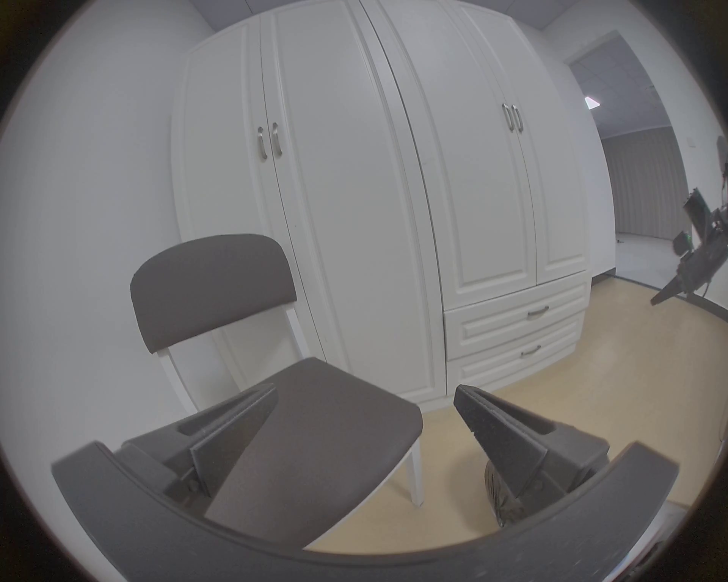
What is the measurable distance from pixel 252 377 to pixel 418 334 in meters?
0.61

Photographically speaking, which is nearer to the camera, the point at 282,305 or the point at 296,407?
the point at 296,407

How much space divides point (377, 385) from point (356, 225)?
53.4cm

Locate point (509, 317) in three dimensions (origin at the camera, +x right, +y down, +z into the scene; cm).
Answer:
(51.4, 9.0, 59.8)

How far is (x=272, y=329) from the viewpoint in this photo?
589 millimetres

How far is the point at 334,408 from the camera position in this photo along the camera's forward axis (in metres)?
0.32

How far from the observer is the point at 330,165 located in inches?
18.73

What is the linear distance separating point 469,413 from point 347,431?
0.866 ft

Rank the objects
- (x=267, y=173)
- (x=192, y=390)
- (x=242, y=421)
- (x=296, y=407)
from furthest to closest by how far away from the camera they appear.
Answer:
1. (x=192, y=390)
2. (x=267, y=173)
3. (x=296, y=407)
4. (x=242, y=421)

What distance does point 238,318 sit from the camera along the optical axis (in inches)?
15.97

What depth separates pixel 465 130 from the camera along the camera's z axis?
0.45m

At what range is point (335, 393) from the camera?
14.36 inches

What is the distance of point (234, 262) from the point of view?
15.99 inches

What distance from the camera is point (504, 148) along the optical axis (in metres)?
0.46

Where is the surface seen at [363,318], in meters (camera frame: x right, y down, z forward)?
(-0.002, 0.080, 0.591)

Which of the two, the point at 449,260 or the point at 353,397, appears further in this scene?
the point at 449,260

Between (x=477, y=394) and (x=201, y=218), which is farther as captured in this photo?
(x=201, y=218)

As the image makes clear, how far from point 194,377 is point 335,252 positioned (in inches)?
31.36

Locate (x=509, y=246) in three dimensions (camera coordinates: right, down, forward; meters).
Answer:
(0.479, -0.151, 0.547)

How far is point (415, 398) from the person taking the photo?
0.68 meters

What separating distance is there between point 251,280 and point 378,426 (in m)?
0.41

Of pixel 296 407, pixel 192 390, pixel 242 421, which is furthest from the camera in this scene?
pixel 192 390

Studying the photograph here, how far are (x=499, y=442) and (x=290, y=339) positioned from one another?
626mm
